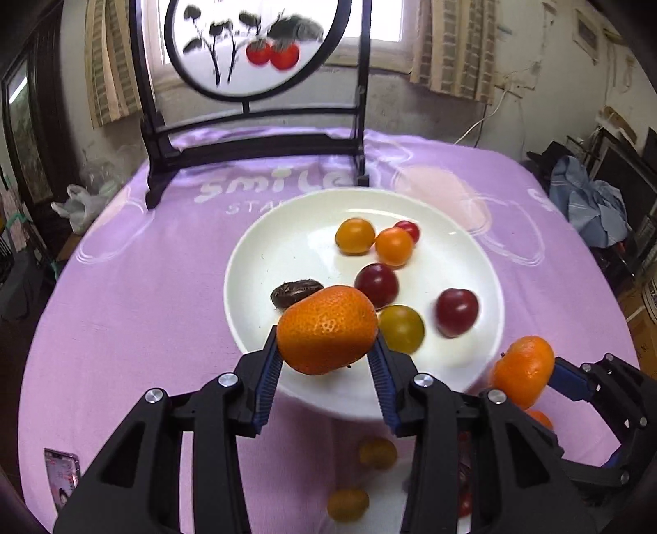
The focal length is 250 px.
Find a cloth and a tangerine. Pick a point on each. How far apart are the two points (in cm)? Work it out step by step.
Cloth: pixel (143, 288), depth ≈ 22.9 cm
Tangerine: pixel (327, 330), depth ≈ 9.2 cm
Difference across the image ≈ 20.3 cm
Depth difference = 22.9 − 9.2 = 13.7 cm
Total distance = √(difference across the image² + depth difference²) = √(20.3² + 13.7²) = 24.5 cm
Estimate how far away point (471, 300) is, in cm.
17.9
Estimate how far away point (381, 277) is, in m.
0.198
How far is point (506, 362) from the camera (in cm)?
9.8
